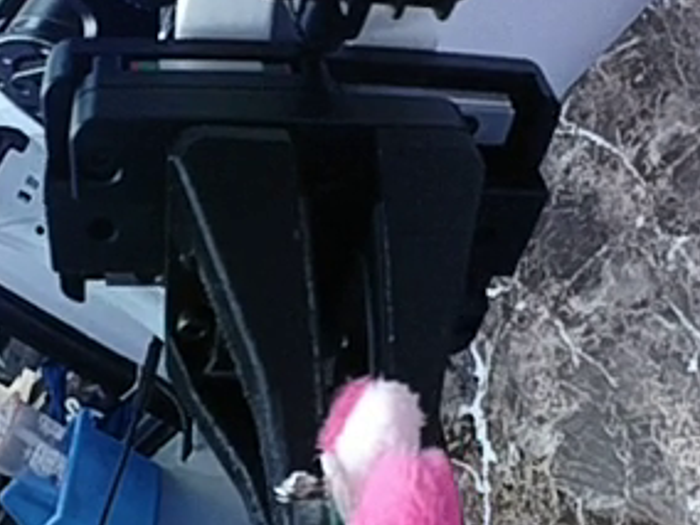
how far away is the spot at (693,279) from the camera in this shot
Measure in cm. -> Estimated at 47.7 cm.
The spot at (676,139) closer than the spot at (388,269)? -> no
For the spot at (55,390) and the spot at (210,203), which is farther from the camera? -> The spot at (55,390).
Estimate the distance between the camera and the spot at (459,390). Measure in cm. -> Roughly 59.7 cm.
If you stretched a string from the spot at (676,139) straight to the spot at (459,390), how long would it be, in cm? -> Approximately 23.2 cm.
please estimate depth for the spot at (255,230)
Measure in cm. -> It's about 13.9 cm away.
